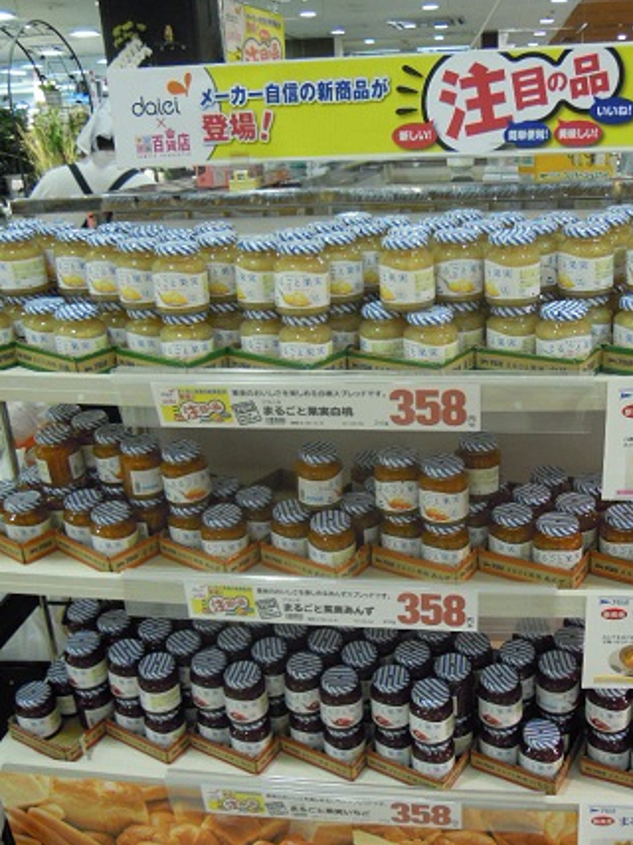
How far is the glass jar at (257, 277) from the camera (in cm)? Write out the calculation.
Endpoints: (255, 235), (254, 309)
Real span ≈ 9.7 cm
Apparent span = sqrt((255 - 254)^2 + (309 - 235)^2) = 74 px
Focal length ≈ 820 px
Depth = focal length * real span / apparent span = 820 * 9.7 / 74 = 107.5 cm
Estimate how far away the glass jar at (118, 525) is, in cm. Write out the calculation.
Endpoints: (110, 500), (110, 558)
Real span ≈ 9.5 cm
Apparent span = 558 - 500 = 58 px
Depth = focal length * real span / apparent span = 820 * 9.5 / 58 = 134.3 cm
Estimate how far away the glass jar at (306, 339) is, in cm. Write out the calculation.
Endpoints: (278, 340), (333, 340)
Real span ≈ 7.6 cm
Apparent span = 333 - 278 = 55 px
Depth = focal length * real span / apparent span = 820 * 7.6 / 55 = 113.3 cm
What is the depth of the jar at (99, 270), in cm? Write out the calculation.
Endpoints: (99, 231), (101, 301)
Real span ≈ 10.1 cm
Apparent span = sqrt((101 - 99)^2 + (301 - 231)^2) = 70 px
Depth = focal length * real span / apparent span = 820 * 10.1 / 70 = 118.3 cm
